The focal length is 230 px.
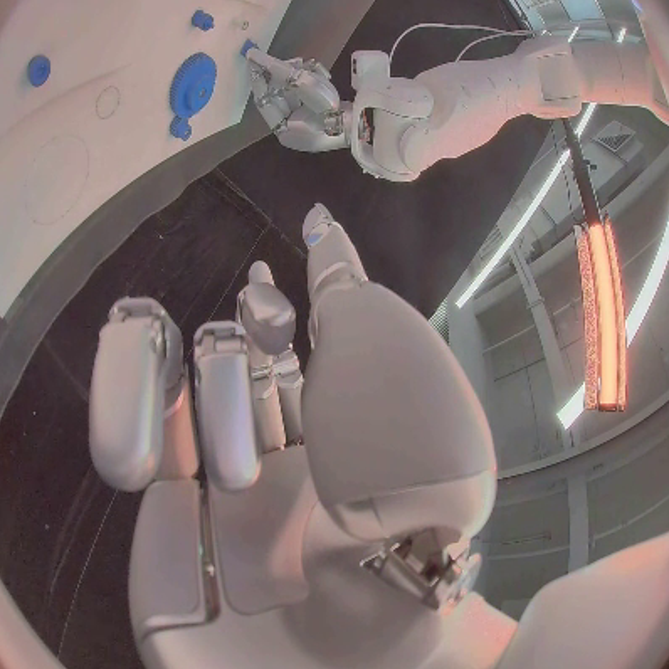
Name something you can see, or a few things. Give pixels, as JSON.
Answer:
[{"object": "board", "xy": [31, 192]}]

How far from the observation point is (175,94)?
5.28 inches

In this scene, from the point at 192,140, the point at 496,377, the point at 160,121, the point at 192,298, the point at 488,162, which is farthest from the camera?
the point at 496,377

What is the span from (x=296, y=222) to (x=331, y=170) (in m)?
0.261

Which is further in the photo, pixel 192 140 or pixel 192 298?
pixel 192 298

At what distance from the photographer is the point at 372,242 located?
1128 millimetres

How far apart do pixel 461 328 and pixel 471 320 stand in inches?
15.76

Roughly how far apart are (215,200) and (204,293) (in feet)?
1.152

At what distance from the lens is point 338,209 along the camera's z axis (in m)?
1.021

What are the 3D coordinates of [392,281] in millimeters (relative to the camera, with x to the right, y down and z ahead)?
(332, -239, 1258)

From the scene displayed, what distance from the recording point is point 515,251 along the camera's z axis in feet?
7.216

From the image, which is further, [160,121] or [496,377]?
[496,377]

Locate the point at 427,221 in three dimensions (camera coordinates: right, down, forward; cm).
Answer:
(49.5, -46.9, 107.5)

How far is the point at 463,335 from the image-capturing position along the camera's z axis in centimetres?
231.2

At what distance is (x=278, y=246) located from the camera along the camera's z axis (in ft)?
3.260

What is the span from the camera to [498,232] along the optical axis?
2325 millimetres

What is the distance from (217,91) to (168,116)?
8.3 cm

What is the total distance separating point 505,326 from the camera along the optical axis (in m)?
2.460
